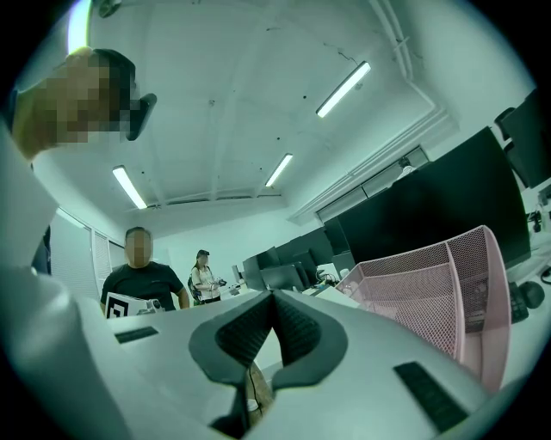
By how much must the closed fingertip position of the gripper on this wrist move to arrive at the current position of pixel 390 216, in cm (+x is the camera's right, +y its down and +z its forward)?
(31.4, -6.4, 17.7)

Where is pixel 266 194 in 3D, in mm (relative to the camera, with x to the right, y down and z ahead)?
(-331, -917, 4461)

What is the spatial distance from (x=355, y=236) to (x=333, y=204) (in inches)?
144.62

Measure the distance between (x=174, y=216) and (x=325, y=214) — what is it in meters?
4.399

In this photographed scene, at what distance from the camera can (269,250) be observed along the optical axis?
149.9cm

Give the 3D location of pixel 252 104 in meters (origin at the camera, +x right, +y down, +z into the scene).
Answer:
(-0.389, -1.957, 1.732)

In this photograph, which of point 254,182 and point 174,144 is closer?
point 174,144

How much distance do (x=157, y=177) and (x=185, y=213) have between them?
1243 mm

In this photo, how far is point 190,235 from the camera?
2932 mm

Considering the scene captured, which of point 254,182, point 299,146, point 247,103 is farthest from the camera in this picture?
point 254,182

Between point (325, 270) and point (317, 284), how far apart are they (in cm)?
31.9

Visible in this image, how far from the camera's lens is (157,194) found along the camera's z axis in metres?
2.418

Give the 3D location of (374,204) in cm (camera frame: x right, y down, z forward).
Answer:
(27.8, -4.8, 31.7)

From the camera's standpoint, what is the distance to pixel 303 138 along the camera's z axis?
2.801 m

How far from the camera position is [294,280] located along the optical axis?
3.373 feet

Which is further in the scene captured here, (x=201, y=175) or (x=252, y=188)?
(x=252, y=188)

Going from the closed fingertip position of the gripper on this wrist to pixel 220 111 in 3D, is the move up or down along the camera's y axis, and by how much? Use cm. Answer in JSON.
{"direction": "up", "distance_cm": 180.8}

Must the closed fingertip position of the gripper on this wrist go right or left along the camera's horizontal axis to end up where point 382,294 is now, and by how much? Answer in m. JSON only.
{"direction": "right", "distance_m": 0.267}

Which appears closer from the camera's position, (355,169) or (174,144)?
(174,144)

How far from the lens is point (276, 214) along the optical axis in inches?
171.12

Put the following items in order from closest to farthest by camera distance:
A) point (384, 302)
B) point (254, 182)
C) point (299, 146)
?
point (384, 302)
point (299, 146)
point (254, 182)

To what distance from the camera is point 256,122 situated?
210.3cm

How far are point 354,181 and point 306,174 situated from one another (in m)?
1.411

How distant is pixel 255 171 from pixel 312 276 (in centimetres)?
317.6

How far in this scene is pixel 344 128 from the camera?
8.180 ft

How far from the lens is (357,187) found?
303.0cm

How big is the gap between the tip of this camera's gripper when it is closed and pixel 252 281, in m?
1.310
